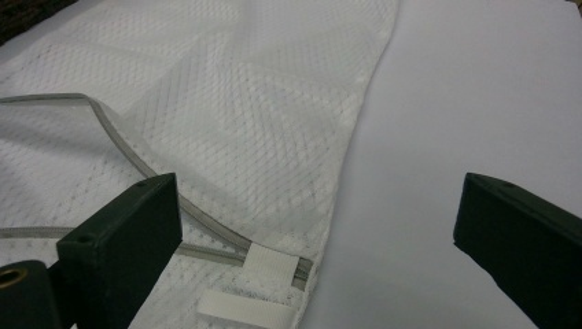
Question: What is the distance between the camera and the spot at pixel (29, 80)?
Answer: Roughly 226 millimeters.

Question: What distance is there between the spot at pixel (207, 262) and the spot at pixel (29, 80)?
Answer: It's about 212 millimeters.

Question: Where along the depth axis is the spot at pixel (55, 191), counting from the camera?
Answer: That's 167 millimeters.

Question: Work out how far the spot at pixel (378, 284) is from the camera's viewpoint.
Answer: Approximately 137 millimeters.

